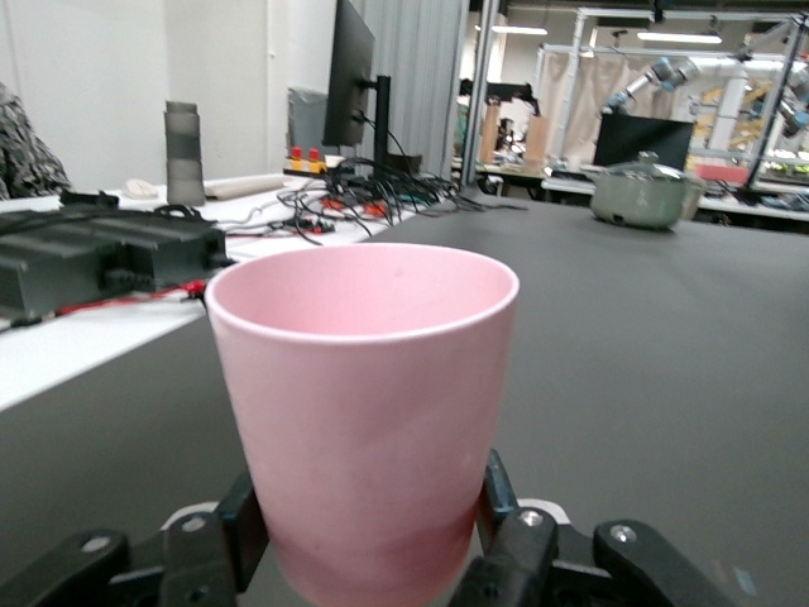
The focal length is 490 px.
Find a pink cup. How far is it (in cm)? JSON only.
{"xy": [363, 353], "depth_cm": 8.4}
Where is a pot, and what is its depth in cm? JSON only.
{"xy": [645, 192], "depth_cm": 127.2}
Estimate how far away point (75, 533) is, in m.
0.230
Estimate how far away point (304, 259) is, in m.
0.137
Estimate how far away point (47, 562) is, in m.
0.099
